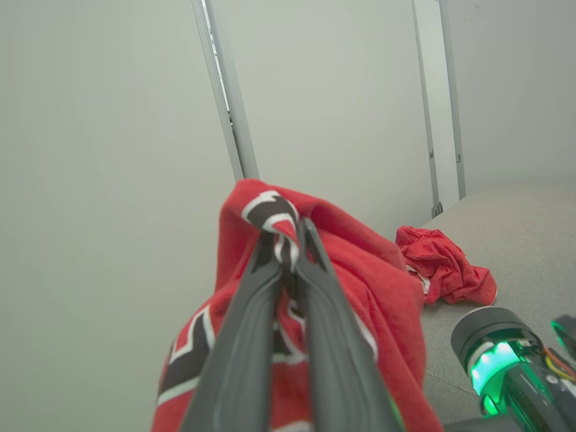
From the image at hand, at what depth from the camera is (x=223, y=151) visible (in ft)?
2.39

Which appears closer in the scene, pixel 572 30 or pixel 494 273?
pixel 494 273

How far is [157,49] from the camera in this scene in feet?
2.01

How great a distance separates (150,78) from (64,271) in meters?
0.41

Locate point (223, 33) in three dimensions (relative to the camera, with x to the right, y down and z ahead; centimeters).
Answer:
(-15.7, -44.8, 69.9)

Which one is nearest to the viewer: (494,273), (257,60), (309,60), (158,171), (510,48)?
(494,273)

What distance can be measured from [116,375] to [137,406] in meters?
0.09

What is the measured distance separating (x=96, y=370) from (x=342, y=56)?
3.612ft

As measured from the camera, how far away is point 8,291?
19.11 inches

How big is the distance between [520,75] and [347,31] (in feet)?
2.12

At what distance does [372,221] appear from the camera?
3.801 ft

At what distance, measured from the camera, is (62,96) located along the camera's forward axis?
514 mm

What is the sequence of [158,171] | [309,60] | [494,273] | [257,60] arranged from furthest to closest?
[309,60] > [257,60] > [158,171] > [494,273]

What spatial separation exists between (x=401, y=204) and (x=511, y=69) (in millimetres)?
648

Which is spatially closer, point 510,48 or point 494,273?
point 494,273

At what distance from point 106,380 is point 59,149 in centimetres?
45.8

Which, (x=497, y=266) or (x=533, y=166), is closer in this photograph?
(x=497, y=266)

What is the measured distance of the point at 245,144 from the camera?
0.77 m

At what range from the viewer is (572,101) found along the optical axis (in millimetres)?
895

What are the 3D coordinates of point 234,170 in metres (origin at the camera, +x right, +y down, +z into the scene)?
(-0.136, -0.118, 0.753)

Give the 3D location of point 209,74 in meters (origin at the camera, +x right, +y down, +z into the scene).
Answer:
(-0.187, -0.338, 0.690)

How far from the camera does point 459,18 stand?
108.1cm

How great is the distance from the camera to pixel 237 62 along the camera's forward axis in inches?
28.78
